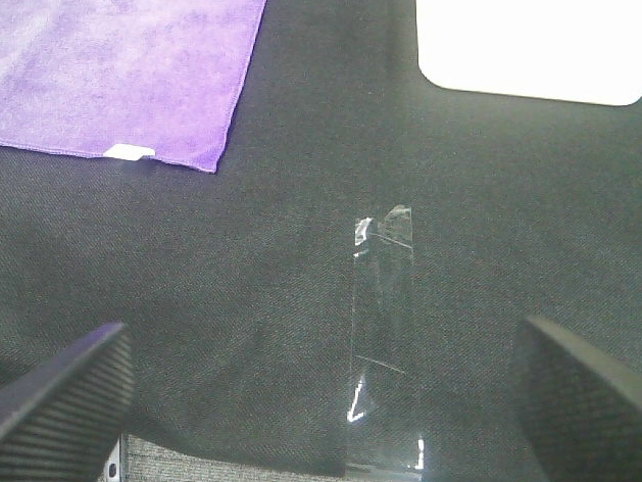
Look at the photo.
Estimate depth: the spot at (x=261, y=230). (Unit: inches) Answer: 15.1 in
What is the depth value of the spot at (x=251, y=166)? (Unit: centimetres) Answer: 41.6 cm
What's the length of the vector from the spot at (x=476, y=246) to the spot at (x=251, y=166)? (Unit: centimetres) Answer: 18.9 cm
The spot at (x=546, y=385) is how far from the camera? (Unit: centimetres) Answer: 10.6 cm
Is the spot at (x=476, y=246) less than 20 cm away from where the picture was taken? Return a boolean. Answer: False
